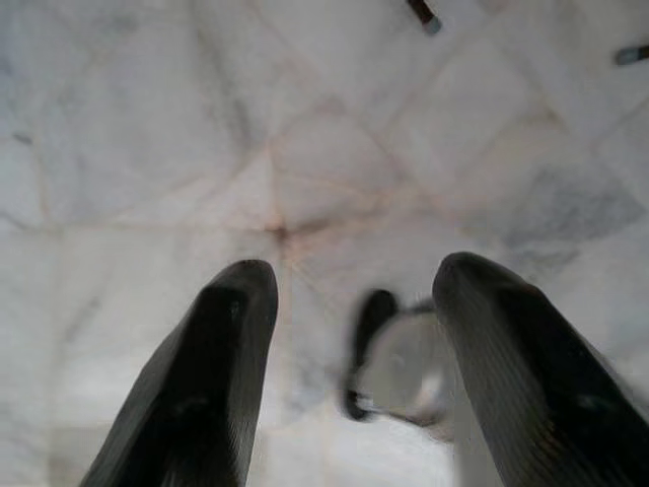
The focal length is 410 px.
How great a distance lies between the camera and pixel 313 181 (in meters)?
0.665

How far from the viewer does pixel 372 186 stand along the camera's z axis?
0.664 metres

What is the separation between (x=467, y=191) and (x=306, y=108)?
29.5 cm

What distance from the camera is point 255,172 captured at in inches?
26.24

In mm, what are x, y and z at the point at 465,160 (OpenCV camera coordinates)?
(226, -134, 673)

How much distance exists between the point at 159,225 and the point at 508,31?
2.347ft

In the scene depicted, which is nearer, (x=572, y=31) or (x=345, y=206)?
(x=345, y=206)

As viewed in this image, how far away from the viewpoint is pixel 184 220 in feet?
2.173

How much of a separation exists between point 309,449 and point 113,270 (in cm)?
41.9

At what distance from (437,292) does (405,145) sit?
1.974 feet

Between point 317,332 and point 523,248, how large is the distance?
0.355 m

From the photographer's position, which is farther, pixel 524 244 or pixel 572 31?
pixel 572 31

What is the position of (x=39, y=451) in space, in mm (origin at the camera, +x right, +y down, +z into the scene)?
(-453, 329, 647)

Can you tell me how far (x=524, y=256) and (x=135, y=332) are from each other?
632mm

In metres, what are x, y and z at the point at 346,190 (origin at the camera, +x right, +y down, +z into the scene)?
(0.030, -0.084, 0.664)

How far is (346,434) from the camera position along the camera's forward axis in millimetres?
632

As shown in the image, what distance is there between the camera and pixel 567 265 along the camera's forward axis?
0.659 metres

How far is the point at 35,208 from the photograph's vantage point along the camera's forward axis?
0.668 metres

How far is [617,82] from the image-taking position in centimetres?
80.7

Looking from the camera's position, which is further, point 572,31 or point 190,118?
point 572,31

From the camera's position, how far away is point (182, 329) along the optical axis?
0.066m
